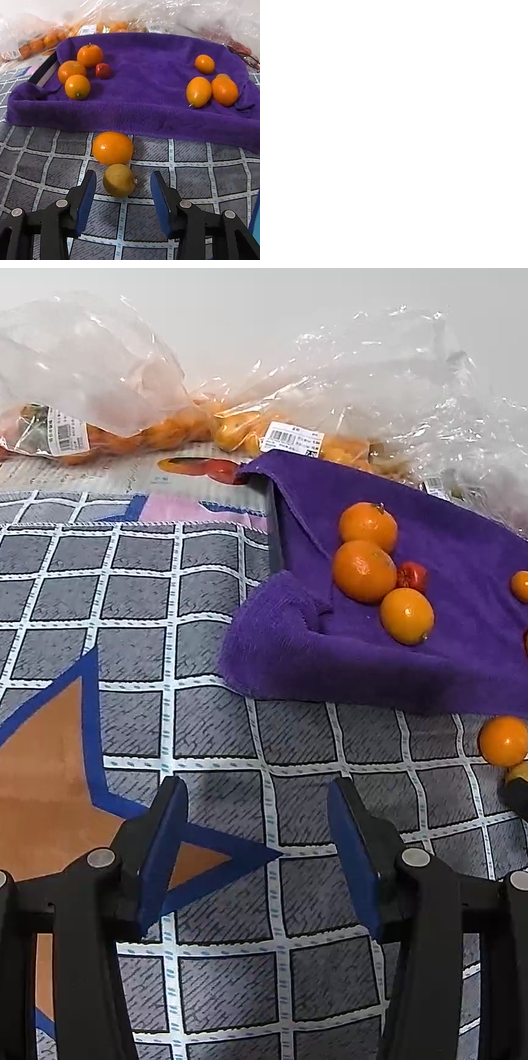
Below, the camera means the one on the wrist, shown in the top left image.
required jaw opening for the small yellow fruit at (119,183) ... 26 mm
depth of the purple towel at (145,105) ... 134 mm
